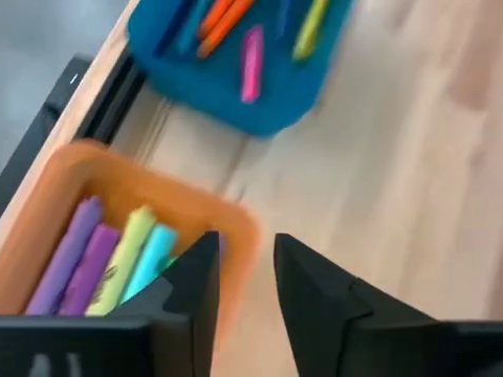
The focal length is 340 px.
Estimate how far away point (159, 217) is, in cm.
24.8
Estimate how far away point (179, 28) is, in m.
0.272
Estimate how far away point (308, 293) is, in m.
0.078
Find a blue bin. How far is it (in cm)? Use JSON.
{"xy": [200, 83], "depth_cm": 20.7}
